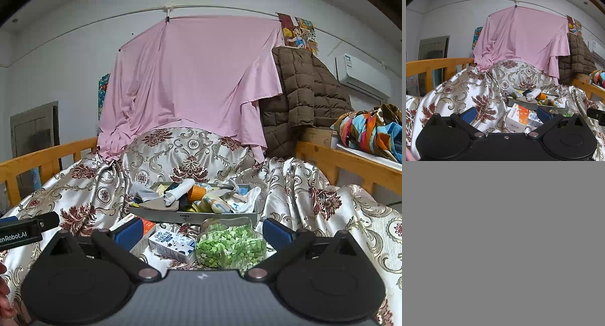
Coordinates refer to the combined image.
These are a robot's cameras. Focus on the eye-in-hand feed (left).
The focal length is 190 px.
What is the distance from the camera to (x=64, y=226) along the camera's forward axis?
0.338m

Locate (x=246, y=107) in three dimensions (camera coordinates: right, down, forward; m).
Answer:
(0.228, -0.363, 0.943)

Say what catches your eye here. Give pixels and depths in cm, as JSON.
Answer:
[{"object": "rolled white sock", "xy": [180, 191], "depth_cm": 52.1}, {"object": "bed", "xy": [313, 200], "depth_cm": 42.4}, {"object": "grey tray", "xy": [196, 216], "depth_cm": 45.9}]

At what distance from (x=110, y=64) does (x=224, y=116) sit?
101.3 centimetres

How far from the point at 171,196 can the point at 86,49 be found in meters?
1.581

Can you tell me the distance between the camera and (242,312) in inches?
1.51

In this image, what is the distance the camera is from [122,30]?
3.536ft

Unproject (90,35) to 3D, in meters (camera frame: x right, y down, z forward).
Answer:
(-0.997, -1.224, 1.053)

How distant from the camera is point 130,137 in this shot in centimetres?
110.5

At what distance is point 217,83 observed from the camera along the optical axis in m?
1.175

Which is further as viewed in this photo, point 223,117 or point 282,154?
point 223,117

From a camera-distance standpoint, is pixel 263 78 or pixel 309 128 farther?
pixel 263 78

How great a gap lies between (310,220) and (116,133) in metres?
1.108

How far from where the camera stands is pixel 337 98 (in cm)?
77.5

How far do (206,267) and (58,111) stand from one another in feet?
5.747

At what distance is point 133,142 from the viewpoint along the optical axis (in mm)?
949

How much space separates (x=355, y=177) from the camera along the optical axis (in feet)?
1.481
